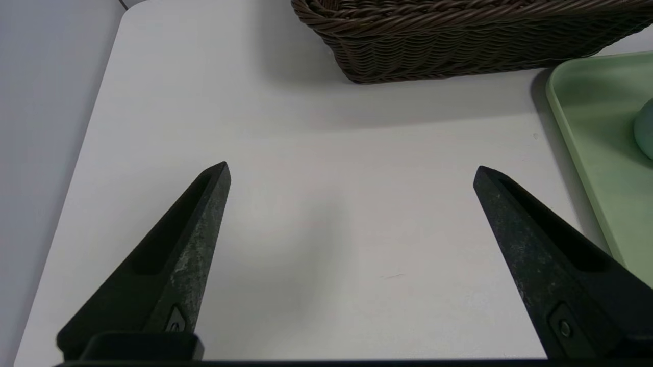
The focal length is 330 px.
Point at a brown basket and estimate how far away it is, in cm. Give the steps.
Pixel: (391, 49)
Edge pixels: (324, 41), (616, 41)
Size in pixels = 616 - 324 = 292 px
Physical size ≈ 22.8 cm
Distance = focal length * physical size / size in pixels = 330 * 22.8 / 292 = 25.8 cm
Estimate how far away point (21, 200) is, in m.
0.255
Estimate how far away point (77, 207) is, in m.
0.286
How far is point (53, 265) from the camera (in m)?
0.266
